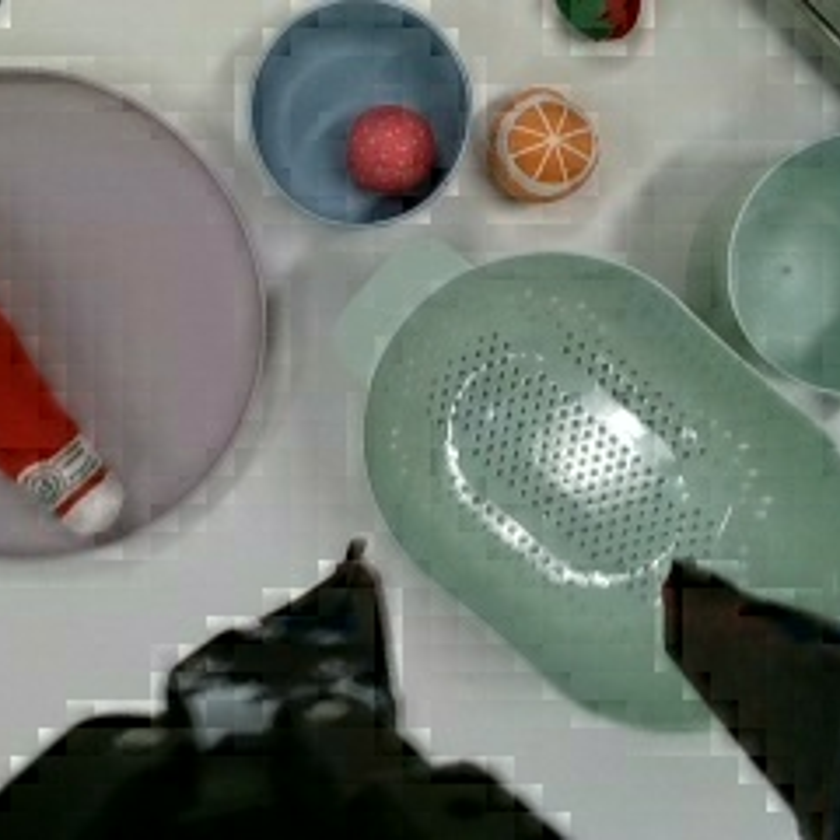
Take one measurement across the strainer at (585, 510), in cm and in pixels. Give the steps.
Real size ≈ 17.4 cm
Endpoints: (488, 619), (729, 351)
Size in the image = √((729 - 488)² + (619 - 351)²) = 360 px
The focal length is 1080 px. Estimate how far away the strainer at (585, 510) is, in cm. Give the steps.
Depth = focal length × real size / size in the image = 1080 × 17.4 / 360 = 52.2 cm
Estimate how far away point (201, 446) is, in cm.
57.2
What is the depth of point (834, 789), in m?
0.129
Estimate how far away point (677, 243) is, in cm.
59.5
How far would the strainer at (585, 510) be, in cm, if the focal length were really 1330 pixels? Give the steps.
Depth = focal length × real size / size in the image = 1330 × 17.4 / 360 = 64.3 cm
